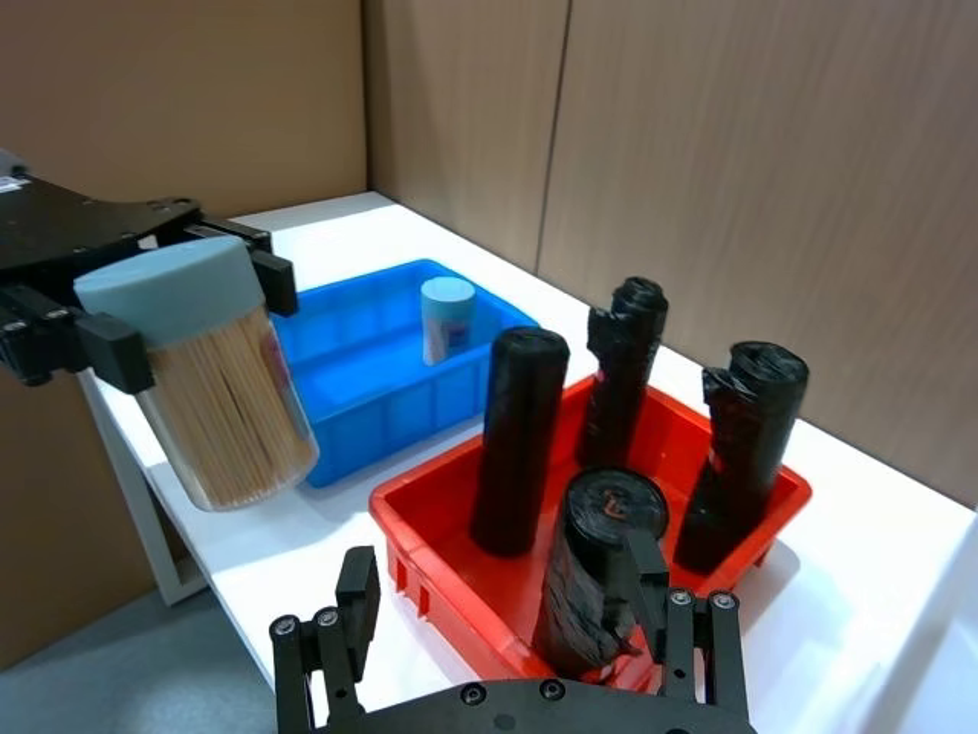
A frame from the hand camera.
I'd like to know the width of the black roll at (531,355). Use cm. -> 3.9 cm
